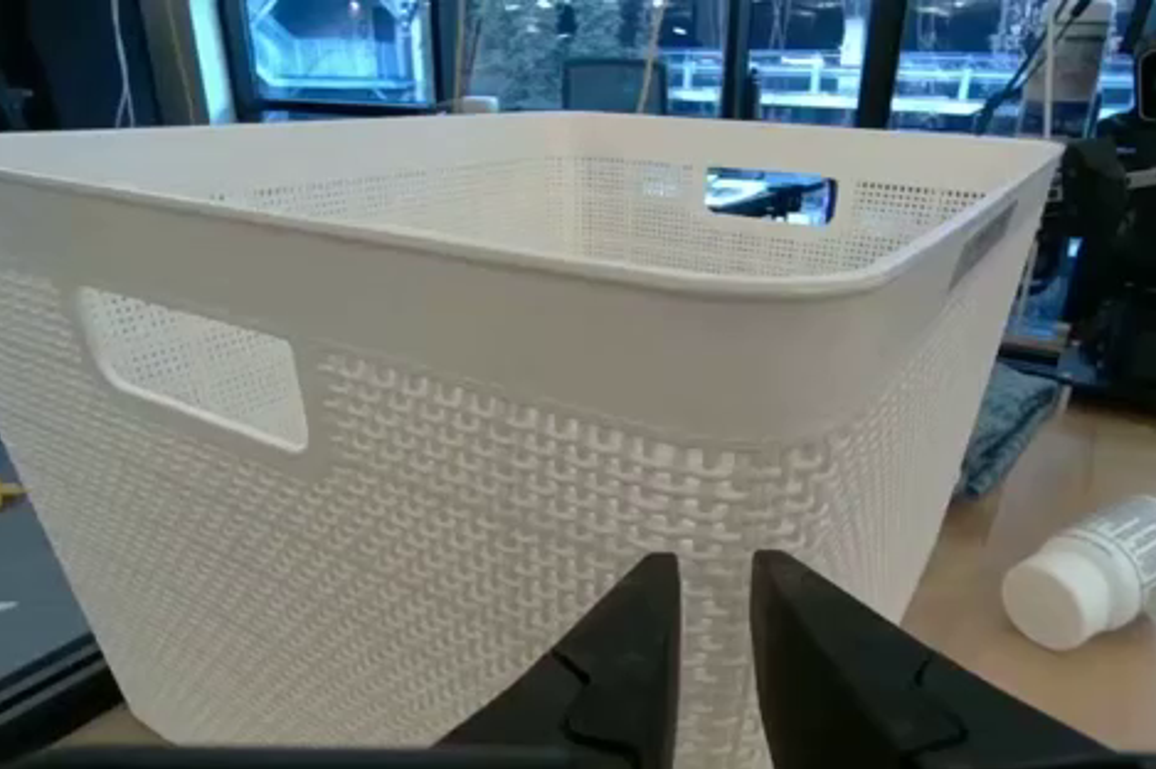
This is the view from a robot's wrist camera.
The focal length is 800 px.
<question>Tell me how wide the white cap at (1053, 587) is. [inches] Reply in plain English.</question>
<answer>The breadth of the white cap at (1053, 587) is about 1.8 in.</answer>
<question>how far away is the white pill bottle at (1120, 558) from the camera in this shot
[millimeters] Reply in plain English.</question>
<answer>The camera sees the white pill bottle at (1120, 558) at a depth of 375 mm.</answer>
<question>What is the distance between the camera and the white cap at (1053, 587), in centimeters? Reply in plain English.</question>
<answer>In camera coordinates, the white cap at (1053, 587) has a depth of 37.1 cm.</answer>
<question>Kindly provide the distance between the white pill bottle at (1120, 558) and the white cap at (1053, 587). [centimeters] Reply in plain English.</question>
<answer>Measured point to point, the white pill bottle at (1120, 558) and the white cap at (1053, 587) are 3.7 cm apart.</answer>
